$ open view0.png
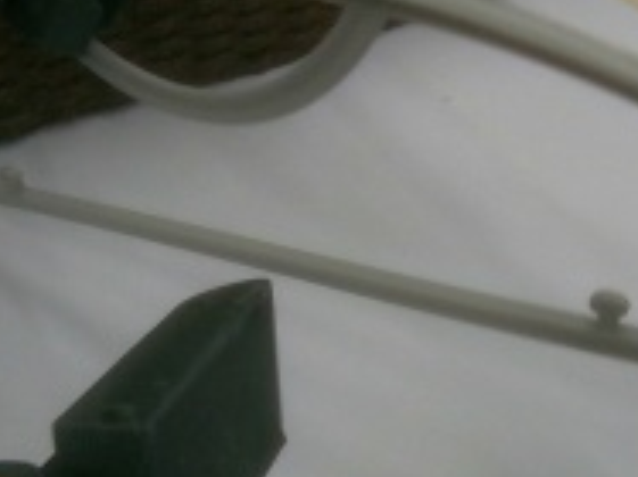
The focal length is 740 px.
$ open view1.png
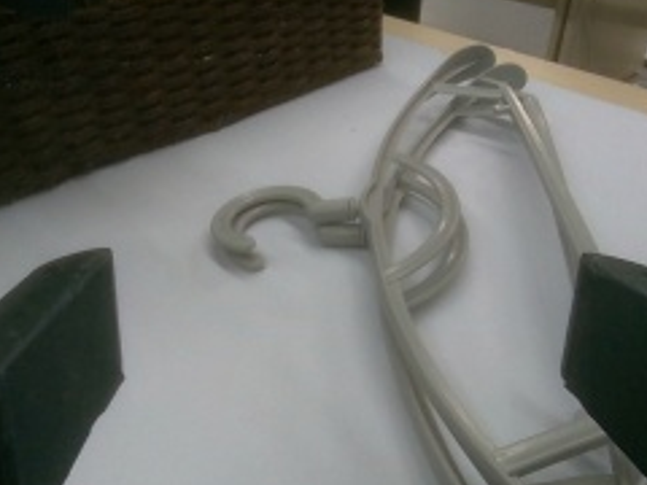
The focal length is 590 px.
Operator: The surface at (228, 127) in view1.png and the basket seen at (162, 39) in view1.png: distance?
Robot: 3.3in.
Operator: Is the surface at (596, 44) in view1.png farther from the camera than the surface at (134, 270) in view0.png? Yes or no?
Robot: Yes.
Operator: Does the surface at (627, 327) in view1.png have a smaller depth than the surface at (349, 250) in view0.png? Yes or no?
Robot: Yes.
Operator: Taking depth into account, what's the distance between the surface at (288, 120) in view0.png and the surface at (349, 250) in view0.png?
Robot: 3.9in.
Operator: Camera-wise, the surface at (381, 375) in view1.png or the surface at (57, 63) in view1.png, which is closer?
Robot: The surface at (381, 375) in view1.png.
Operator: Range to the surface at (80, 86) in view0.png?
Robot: 15.4in.
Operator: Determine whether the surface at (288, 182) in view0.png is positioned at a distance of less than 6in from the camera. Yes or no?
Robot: No.
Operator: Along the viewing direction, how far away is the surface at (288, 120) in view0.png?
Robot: 15.7in.
